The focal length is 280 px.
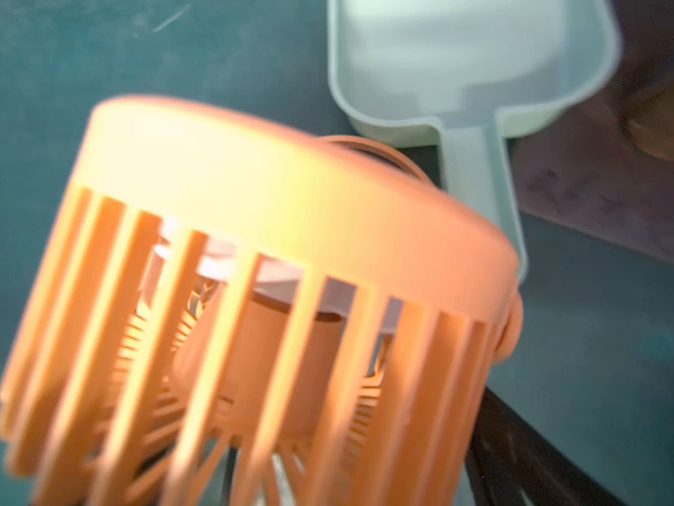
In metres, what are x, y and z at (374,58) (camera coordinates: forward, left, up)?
(0.184, -0.024, 0.118)

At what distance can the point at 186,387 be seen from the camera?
0.078 metres

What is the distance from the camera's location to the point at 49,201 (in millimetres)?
205

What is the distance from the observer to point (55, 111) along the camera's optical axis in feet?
0.696

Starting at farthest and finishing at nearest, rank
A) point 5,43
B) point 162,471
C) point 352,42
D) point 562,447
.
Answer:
1. point 5,43
2. point 352,42
3. point 562,447
4. point 162,471

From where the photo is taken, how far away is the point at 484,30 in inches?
7.08

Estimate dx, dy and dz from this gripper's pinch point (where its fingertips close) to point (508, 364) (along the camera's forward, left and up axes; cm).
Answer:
(6.8, -9.5, -0.8)

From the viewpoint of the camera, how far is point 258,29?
19.8 centimetres

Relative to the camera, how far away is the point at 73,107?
21.0cm

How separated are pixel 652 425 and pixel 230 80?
308 mm

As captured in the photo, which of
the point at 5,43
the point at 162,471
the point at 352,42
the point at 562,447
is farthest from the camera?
the point at 5,43

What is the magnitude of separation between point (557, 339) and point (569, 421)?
0.128 feet

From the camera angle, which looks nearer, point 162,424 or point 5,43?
point 162,424

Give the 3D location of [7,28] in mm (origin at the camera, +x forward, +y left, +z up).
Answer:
(225, 293, 186)

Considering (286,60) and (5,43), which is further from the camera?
(5,43)

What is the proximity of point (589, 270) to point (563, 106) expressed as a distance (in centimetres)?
8.2

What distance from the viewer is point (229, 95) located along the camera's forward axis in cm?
19.6

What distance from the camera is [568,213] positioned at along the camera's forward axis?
0.166m

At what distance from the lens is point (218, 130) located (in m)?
0.043

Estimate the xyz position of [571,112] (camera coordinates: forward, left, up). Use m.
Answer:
(0.171, -0.133, 0.075)

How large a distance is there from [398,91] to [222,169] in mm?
170

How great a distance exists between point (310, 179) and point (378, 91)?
0.166 m

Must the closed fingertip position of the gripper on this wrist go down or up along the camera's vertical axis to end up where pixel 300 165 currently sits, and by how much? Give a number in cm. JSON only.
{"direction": "up", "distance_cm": 6.1}

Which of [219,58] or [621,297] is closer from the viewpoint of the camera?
[621,297]

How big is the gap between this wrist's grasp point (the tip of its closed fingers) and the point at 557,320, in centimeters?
13.8

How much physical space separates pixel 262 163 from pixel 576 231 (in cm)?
18.8

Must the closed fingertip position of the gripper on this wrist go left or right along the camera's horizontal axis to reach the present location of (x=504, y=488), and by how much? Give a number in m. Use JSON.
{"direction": "right", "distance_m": 0.044}
